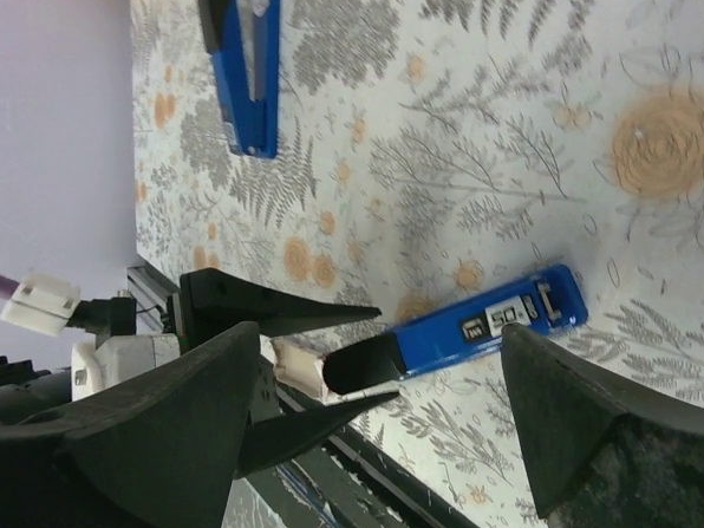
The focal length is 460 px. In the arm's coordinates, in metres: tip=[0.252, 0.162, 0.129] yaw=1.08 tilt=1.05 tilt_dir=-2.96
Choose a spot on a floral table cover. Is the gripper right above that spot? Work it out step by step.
Floral table cover: pixel (478, 136)
Going straight down, the gripper lands at: (533, 297)
Error right in the picture ≈ -0.051 m
Error up in the picture ≈ 0.080 m
Picture right, in the arm's axes = (cos(yaw), sin(yaw)) = (cos(1.08), sin(1.08)) = (0.471, 0.882)
Picture up, in the arm's axes = (-sin(yaw), cos(yaw)) = (-0.882, 0.471)
Move = error right × picture right + error up × picture up = -0.051 × (0.471, 0.882) + 0.080 × (-0.882, 0.471) = (-0.095, -0.007) m
Target = tip + move = (0.252, 0.162) + (-0.095, -0.007) = (0.157, 0.155) m
Distance to move = √((-0.095)² + (-0.007)²) = 0.095 m
Lined up (within 0.02 m)? 0.095 ≥ 0.02, so no
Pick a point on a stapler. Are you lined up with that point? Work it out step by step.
Stapler: pixel (248, 100)
Going straight down, the gripper lands at: (533, 297)
Error right in the picture ≈ -0.266 m
Error up in the picture ≈ 0.133 m
Picture right, in the arm's axes = (cos(yaw), sin(yaw)) = (cos(1.08), sin(1.08)) = (0.471, 0.882)
Picture up, in the arm's axes = (-sin(yaw), cos(yaw)) = (-0.882, 0.471)
Move = error right × picture right + error up × picture up = -0.266 × (0.471, 0.882) + 0.133 × (-0.882, 0.471) = (-0.243, -0.172) m
Target = tip + move = (0.252, 0.162) + (-0.243, -0.172) = (0.009, -0.010) m
Distance to move = √((-0.243)² + (-0.172)²) = 0.298 m
Lined up (within 0.02 m)? 0.298 ≥ 0.02, so no
